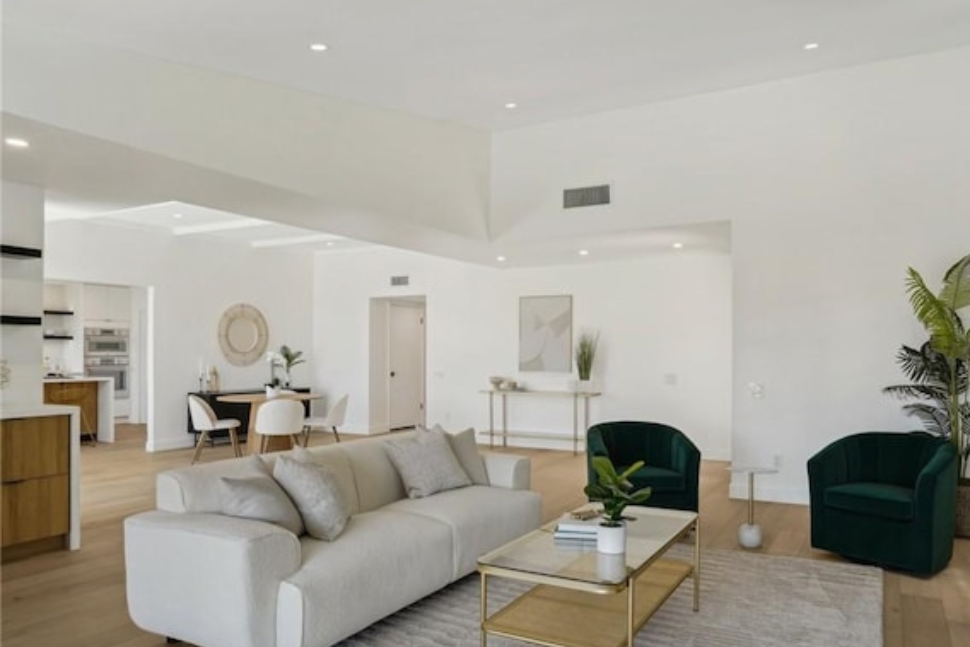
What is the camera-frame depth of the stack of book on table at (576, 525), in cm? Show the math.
Edge pixels: (552, 529), (597, 529)
Physical size across the line of sight ≈ 20.0 cm
Size in pixels = 597 - 552 = 45 px
Focal length ≈ 660 px
Depth = focal length × physical size / size in pixels = 660 × 20.0 / 45 = 293.3 cm
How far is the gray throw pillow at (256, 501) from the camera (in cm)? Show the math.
Edge pixels: (219, 489), (299, 513)
Physical size across the line of sight ≈ 36.4 cm
Size in pixels = √((299 - 219)² + (513 - 489)²) = 84 px
Depth = focal length × physical size / size in pixels = 660 × 36.4 / 84 = 286.0 cm
